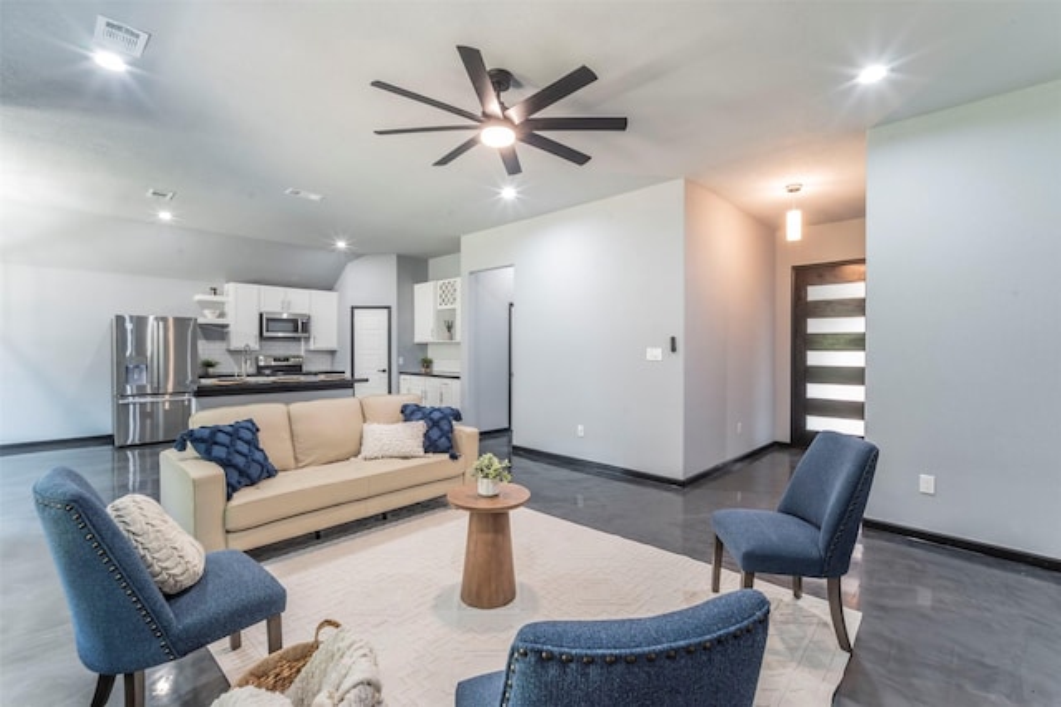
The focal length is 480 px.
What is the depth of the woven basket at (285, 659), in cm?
140.5
